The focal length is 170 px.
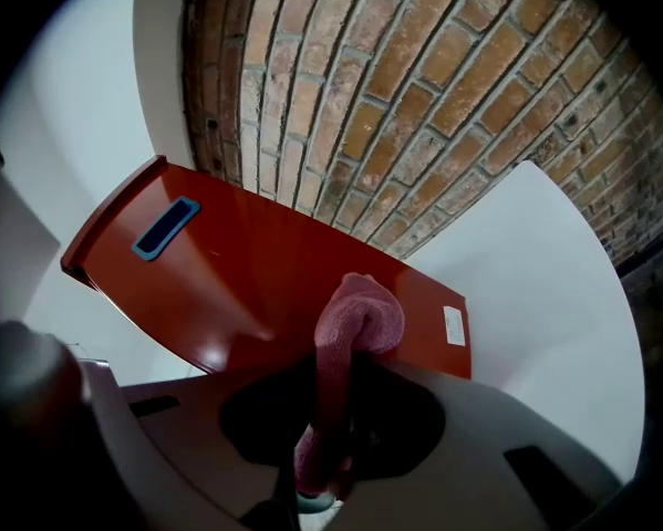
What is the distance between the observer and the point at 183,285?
10.7cm

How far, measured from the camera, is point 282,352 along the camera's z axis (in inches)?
4.26

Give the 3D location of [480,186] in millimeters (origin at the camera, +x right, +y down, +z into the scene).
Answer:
(290, -156, 241)

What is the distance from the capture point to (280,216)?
175 mm

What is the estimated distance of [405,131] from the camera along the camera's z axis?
226 millimetres

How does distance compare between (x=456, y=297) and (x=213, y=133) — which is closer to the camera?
(x=456, y=297)

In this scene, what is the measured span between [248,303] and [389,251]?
1.456 ft

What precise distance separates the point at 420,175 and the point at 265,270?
1.062 ft

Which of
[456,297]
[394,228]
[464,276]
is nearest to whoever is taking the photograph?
[456,297]

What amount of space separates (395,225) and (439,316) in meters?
0.279

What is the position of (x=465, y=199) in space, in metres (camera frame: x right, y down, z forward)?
(0.276, -0.138, 0.277)

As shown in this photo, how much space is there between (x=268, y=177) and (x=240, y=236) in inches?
13.00

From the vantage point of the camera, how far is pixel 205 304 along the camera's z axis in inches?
4.19

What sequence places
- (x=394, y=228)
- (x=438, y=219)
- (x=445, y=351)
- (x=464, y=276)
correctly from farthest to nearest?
(x=394, y=228)
(x=438, y=219)
(x=464, y=276)
(x=445, y=351)

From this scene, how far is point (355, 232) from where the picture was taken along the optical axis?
0.467 meters

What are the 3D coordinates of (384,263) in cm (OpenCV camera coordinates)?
(6.0, -0.2, 18.5)

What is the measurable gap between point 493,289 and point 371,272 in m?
0.215

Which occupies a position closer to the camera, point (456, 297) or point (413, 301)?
point (413, 301)

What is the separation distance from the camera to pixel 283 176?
1.248 ft

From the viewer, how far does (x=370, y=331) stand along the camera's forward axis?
0.345 feet

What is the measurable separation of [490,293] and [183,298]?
0.375 meters

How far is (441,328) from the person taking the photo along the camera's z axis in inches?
6.57

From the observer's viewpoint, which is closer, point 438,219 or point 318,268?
point 318,268
